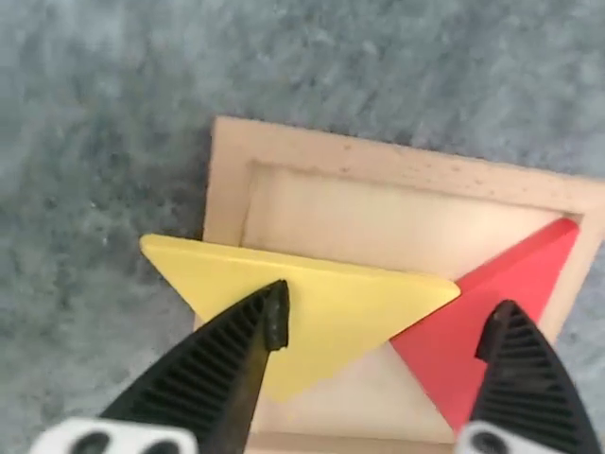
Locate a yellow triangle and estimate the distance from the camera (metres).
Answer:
[320, 302], 0.128 metres

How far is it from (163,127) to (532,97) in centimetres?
10.5

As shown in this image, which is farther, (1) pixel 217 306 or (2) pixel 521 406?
(1) pixel 217 306

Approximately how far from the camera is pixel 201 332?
0.099 m

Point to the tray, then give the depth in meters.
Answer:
(227, 151), 0.111 meters

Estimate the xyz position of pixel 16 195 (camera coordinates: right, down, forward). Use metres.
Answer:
(-0.081, -0.009, 0.116)

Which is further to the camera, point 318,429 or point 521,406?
point 318,429

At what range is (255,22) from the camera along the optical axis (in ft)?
0.352

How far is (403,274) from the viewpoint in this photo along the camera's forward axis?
13.2cm

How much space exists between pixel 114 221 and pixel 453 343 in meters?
0.114

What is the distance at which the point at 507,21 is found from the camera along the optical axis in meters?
0.115

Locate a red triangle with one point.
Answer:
[483,312]

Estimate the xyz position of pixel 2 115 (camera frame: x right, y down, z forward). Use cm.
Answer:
(-7.9, -2.8, 10.8)

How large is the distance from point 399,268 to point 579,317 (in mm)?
78

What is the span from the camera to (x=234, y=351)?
99 mm

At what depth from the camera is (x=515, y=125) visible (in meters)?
0.127

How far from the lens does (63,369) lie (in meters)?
0.140

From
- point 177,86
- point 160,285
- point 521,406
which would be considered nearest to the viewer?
point 521,406

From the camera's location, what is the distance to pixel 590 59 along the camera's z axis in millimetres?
122

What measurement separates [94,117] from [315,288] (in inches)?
2.95
